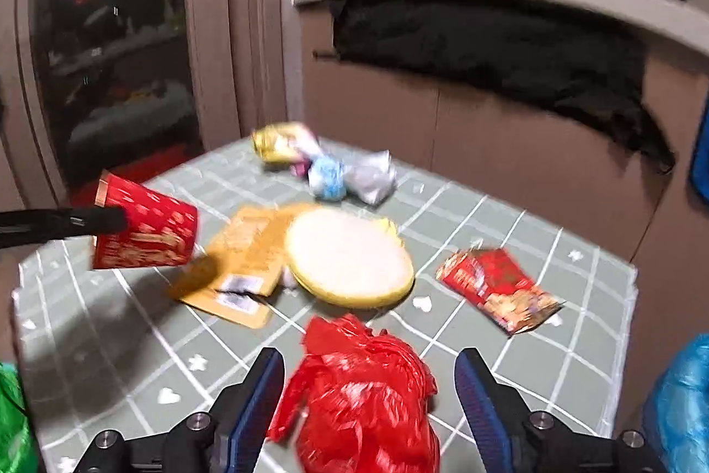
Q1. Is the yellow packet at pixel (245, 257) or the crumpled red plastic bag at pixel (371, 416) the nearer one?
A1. Should be the crumpled red plastic bag.

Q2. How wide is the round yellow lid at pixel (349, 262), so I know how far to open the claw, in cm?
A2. The round yellow lid at pixel (349, 262): about 10.3 centimeters.

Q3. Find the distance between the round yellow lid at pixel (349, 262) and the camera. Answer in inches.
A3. 9.7 inches, roughly.

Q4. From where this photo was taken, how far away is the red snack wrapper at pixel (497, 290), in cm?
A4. Around 25.3 centimeters.

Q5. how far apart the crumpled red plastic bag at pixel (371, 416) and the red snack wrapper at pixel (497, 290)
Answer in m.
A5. Around 0.163 meters.

